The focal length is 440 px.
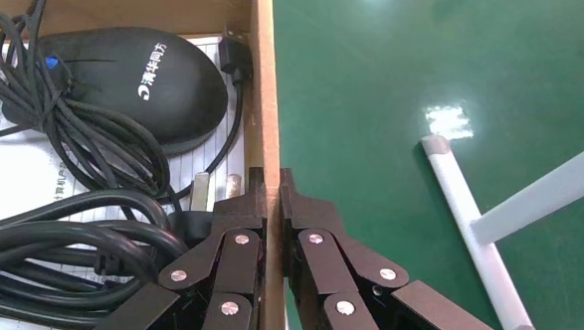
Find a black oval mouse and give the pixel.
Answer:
[132,82]

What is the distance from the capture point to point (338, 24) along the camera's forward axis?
1.067m

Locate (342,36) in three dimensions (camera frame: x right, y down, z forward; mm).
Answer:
(117, -305, 1054)

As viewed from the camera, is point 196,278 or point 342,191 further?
point 342,191

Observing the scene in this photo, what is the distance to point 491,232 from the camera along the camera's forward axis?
0.825m

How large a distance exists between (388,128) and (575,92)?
0.493 meters

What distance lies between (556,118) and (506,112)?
121 millimetres

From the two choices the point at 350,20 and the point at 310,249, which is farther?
the point at 350,20

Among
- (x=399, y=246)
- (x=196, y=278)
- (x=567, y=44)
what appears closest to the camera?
(x=196, y=278)

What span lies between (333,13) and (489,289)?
27.61 inches

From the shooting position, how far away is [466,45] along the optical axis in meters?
1.107

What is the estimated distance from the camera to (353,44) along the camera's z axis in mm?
1049

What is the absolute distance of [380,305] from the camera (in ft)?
0.329

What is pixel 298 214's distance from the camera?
12.7 cm

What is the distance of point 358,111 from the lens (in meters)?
0.972

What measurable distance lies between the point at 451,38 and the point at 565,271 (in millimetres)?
581

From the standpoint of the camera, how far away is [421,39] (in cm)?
109.1

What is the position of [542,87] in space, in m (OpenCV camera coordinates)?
(0.588, -0.181, 1.091)
